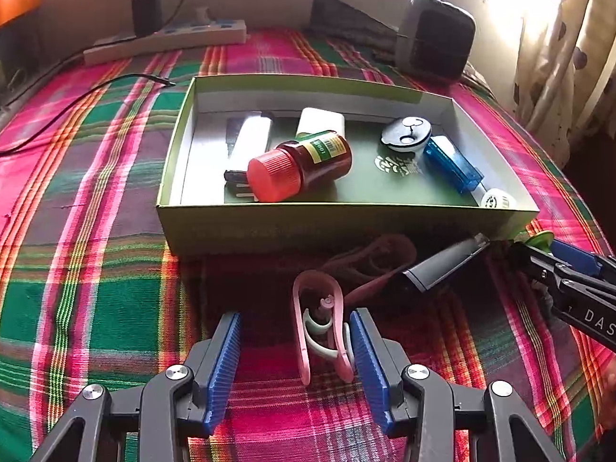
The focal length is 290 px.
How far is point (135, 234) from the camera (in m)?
0.15
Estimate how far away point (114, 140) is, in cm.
19.5
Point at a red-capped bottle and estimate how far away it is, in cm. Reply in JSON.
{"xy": [303, 163], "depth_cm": 14.9}
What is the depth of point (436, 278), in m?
0.12
